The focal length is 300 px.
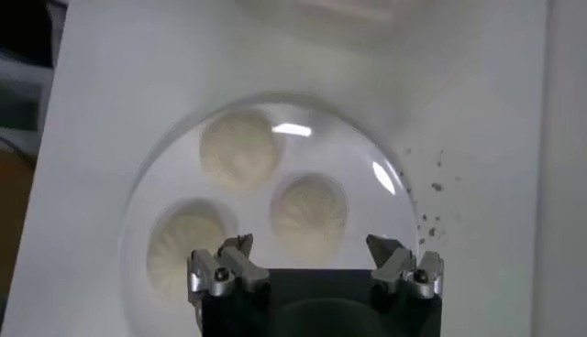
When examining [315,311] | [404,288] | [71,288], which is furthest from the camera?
[71,288]

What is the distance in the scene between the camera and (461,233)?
0.355 metres

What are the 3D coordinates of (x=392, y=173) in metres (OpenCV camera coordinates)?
(0.107, 0.004, 0.336)

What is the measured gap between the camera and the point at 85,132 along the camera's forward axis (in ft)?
0.995

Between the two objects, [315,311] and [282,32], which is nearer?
[315,311]

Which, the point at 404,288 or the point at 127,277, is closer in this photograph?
the point at 404,288

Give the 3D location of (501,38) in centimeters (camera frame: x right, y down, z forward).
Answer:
(25.4, -16.4, 37.0)

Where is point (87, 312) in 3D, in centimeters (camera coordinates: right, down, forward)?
(-20.9, 14.3, 29.7)

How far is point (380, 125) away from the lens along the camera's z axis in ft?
1.133

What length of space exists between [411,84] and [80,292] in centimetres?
42.0

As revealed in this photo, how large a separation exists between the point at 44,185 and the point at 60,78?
109mm

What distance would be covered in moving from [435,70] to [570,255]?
28.8 cm

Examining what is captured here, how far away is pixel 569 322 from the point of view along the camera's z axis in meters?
0.370

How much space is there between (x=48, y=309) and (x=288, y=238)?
0.805 feet

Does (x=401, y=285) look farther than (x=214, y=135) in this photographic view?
No

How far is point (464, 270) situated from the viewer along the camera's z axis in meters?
0.355

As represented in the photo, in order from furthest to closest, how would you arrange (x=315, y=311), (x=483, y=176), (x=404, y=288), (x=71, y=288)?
(x=483, y=176) > (x=71, y=288) > (x=404, y=288) > (x=315, y=311)

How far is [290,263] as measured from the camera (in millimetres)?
325

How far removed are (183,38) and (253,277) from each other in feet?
0.908

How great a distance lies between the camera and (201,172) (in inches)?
12.15

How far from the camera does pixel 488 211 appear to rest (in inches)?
14.20

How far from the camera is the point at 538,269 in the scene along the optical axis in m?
0.367

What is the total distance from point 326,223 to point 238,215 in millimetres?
96
